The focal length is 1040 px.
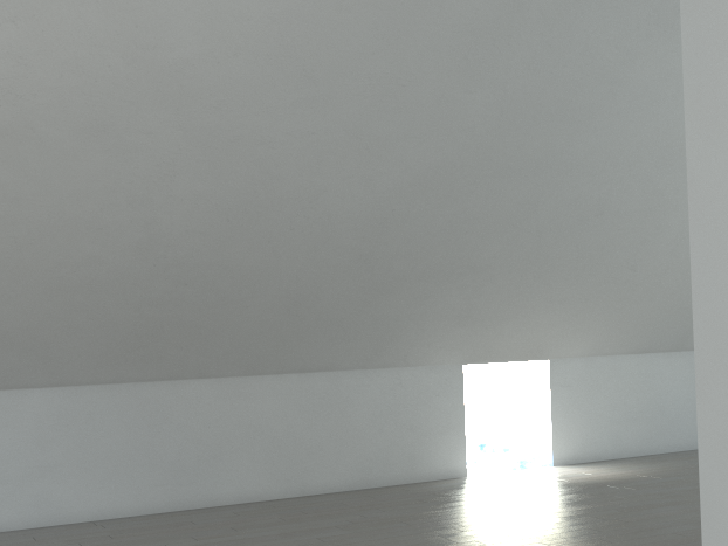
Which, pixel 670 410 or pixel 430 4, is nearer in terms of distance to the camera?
pixel 430 4

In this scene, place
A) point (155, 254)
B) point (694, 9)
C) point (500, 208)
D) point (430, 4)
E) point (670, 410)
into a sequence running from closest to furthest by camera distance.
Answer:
point (694, 9)
point (430, 4)
point (155, 254)
point (500, 208)
point (670, 410)

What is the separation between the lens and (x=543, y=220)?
278 inches

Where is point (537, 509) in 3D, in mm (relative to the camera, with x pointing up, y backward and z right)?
(-1540, -6649, 1131)

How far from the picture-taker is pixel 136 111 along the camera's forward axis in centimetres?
533

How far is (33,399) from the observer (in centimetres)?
690

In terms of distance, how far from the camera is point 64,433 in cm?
697

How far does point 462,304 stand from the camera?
24.9 ft

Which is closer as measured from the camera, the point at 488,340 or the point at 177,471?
the point at 177,471

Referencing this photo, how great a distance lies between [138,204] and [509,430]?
54.9 feet

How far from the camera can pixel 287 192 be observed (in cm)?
611

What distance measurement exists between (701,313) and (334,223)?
126 inches

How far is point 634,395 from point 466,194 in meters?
3.38

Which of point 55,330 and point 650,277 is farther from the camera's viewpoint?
point 650,277

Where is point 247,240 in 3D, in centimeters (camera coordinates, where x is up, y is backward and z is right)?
(20, -635, -70)

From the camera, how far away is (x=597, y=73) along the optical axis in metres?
6.05

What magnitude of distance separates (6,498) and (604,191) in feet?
14.5

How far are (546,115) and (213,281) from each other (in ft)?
7.51

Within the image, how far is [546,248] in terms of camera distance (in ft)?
24.1

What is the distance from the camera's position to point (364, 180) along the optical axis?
6.22 metres

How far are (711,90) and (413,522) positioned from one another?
12.2ft

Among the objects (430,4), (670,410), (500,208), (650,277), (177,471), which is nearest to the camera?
(430,4)

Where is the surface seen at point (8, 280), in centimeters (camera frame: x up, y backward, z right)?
(-4, -603, -201)
